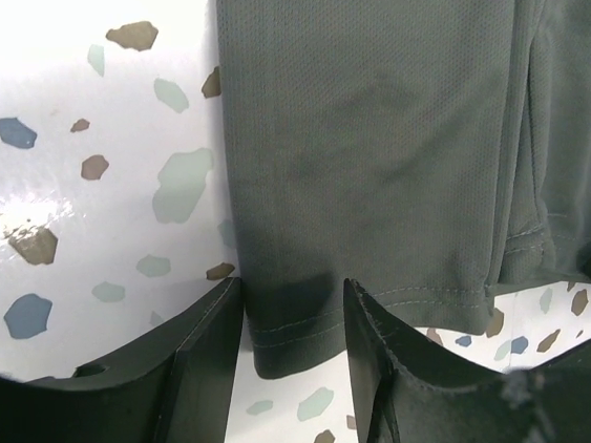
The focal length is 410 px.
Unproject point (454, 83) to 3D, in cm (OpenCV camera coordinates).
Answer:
(6.1, -5.3, 15.5)

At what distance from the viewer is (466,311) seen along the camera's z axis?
0.17m

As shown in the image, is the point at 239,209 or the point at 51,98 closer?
the point at 51,98

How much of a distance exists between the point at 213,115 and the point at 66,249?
61 millimetres

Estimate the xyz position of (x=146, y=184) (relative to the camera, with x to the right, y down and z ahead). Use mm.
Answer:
(-47, -12, 130)

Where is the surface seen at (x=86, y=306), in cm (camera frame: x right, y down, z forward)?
(-6.8, 2.8, 13.6)

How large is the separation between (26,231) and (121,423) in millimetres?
92

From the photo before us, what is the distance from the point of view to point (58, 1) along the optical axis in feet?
0.35

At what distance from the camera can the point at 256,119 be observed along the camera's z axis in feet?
0.44

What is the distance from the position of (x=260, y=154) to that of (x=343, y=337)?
83 mm

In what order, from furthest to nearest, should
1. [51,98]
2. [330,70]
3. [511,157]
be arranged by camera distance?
[511,157] → [330,70] → [51,98]

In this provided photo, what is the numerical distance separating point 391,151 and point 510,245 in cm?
6.7

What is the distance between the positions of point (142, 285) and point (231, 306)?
37 millimetres

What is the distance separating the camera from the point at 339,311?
0.16 m

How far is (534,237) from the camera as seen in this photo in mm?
165

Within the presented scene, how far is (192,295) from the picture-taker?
148 mm

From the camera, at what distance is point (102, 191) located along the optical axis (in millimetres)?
126

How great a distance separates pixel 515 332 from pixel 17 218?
23.9cm

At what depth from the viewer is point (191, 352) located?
0.08 meters

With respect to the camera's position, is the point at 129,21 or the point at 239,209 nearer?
the point at 129,21

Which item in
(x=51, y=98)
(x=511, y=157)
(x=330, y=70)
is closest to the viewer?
(x=51, y=98)

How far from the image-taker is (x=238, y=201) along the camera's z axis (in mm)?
138

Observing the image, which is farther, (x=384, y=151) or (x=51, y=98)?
(x=384, y=151)
